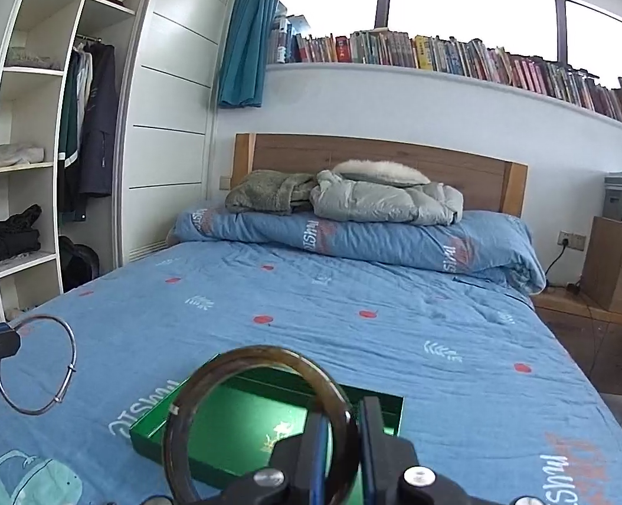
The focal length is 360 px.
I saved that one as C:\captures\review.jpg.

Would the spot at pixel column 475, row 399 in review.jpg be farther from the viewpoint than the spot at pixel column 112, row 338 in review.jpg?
no
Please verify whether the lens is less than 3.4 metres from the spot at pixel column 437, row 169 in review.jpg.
yes
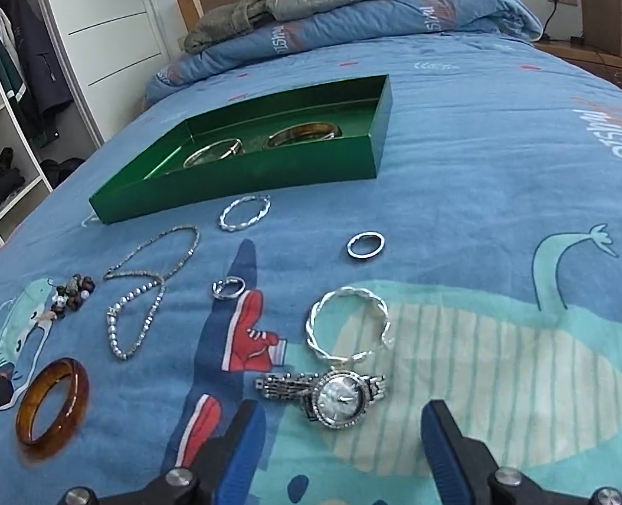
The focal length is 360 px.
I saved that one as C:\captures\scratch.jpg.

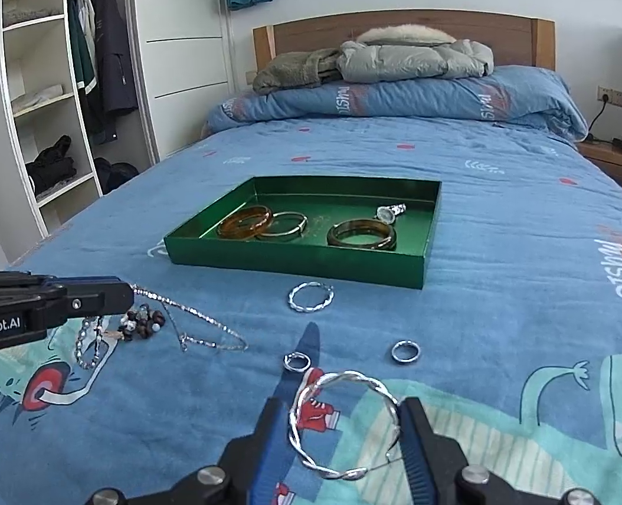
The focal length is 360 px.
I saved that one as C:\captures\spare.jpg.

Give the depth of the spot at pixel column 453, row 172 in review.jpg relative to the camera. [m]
1.7 metres
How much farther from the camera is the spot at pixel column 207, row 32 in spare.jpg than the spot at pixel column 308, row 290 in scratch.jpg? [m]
1.6 metres
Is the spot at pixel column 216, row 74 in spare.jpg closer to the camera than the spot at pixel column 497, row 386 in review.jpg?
no
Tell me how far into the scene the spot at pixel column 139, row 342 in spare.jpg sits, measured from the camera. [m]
0.3 metres
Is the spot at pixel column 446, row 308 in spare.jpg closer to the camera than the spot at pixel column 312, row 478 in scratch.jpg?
no
